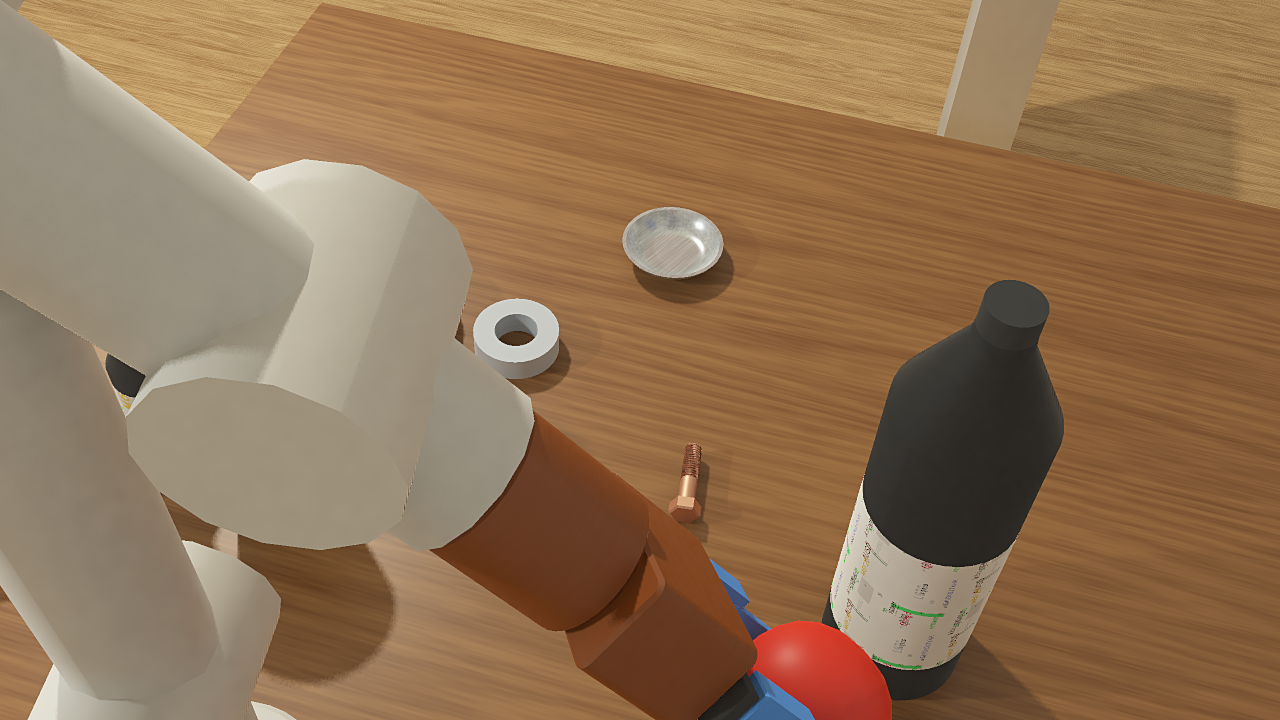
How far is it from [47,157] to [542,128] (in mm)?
818

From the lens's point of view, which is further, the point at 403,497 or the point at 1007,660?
the point at 1007,660

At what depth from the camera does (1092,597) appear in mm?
859

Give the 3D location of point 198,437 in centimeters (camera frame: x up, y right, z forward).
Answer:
(-2.3, -13.3, 39.4)

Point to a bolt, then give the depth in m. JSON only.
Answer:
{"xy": [688, 487], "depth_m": 0.885}

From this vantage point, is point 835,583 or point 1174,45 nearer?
point 835,583

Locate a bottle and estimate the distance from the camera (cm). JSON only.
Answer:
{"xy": [947, 491], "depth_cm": 64.2}

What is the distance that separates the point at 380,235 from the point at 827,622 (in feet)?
1.597

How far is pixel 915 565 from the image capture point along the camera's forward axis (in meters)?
0.695

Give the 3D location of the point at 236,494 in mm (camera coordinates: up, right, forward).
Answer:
(-43, -128, 415)

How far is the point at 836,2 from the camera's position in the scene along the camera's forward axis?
276.0 centimetres

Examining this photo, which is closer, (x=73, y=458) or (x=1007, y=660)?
(x=73, y=458)

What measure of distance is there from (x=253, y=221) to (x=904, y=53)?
2426 mm

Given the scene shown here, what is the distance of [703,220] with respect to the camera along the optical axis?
1.055 metres

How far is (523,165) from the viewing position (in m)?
1.114

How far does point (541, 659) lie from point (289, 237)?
474 millimetres

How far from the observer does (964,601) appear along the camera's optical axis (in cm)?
72.0

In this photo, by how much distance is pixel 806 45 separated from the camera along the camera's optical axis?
104.58 inches

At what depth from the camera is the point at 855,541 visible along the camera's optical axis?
0.735 m
